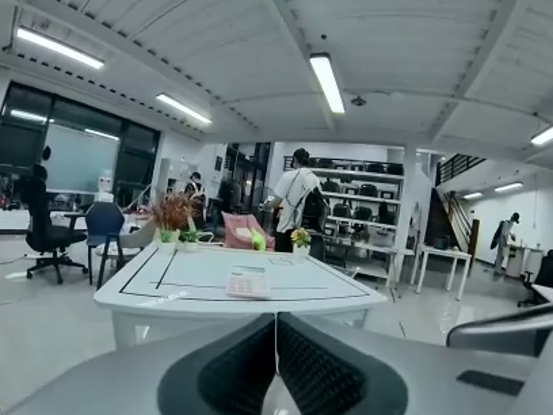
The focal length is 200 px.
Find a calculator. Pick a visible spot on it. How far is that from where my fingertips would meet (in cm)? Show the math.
Where the fingertips would meet: pixel (284, 309), depth ≈ 11.0 cm
Calculator: pixel (247, 282), depth ≈ 54.0 cm
Forward = object depth - fingertip depth = 54.0 - 11.0 = 43.0 cm
Right of the fingertips ≈ -7.0 cm
Down from the fingertips ≈ 12.9 cm
Distance = √(forward² + right² + down²) = √(43.0² + (-7.0)² + 12.9²) = 45.4 cm
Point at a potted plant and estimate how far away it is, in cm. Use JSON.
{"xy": [301, 238], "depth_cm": 100.0}
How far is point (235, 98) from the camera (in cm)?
328.6
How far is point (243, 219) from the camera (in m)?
2.96
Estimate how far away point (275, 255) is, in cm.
99.9
